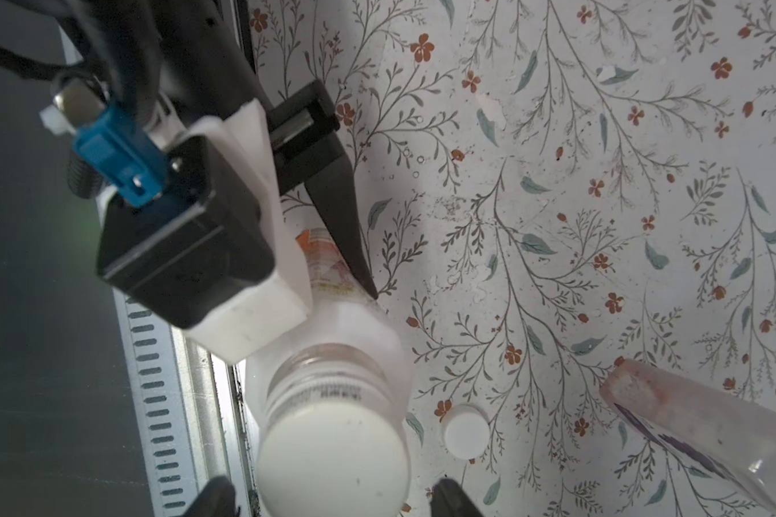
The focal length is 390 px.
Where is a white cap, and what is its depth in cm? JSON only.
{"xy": [465, 423], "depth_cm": 32.3}
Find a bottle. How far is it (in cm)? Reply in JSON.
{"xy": [682, 418], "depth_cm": 26.0}
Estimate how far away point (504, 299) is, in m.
0.326
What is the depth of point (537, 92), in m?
0.311
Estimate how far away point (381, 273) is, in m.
0.320
